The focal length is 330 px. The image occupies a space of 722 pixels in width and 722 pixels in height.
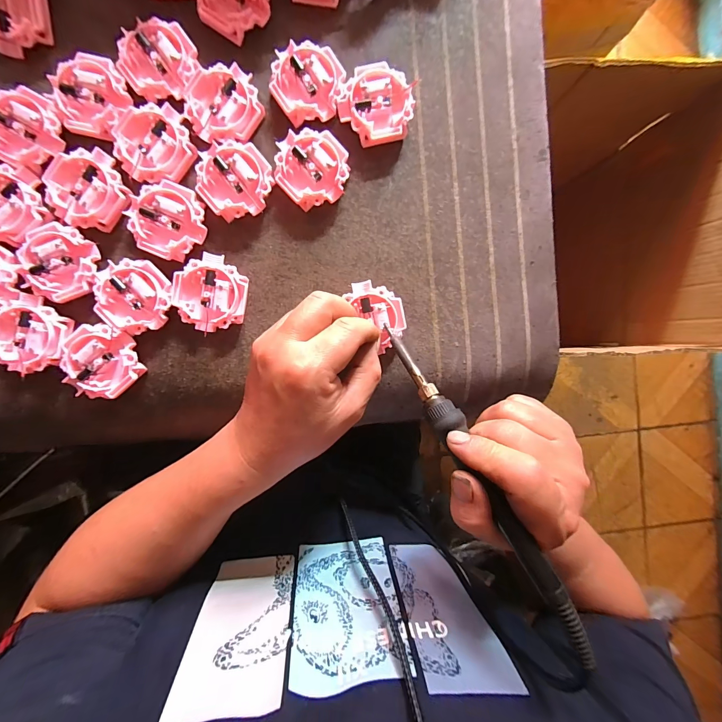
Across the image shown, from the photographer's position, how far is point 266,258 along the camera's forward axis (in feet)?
0.84

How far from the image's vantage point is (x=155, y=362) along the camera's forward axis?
255mm

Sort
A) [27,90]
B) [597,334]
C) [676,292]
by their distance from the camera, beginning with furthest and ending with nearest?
[597,334] → [676,292] → [27,90]

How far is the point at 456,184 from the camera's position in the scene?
0.859 feet

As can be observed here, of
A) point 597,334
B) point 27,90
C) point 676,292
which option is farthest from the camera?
point 597,334

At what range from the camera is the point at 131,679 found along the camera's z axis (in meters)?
0.20

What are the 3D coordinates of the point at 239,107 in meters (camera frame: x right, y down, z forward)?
(-0.087, -0.182, 0.235)

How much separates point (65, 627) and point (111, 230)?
279 millimetres

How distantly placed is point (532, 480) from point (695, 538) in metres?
1.39

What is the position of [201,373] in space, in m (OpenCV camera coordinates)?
(-0.125, 0.009, 0.258)

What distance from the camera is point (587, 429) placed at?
984 mm

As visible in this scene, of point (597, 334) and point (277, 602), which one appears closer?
point (277, 602)

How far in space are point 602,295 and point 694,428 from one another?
2.260 ft

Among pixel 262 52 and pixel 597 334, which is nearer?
pixel 262 52

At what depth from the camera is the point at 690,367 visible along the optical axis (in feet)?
3.23

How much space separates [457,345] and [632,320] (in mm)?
571

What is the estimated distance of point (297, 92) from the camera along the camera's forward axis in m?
0.24

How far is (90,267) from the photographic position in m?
0.24

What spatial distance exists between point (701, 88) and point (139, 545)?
87.8 centimetres

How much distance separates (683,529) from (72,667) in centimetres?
149.1

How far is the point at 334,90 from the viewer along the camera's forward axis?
0.24 meters

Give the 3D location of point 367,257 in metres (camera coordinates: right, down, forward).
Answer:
(0.005, -0.082, 0.261)

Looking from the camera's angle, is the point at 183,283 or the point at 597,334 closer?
the point at 183,283
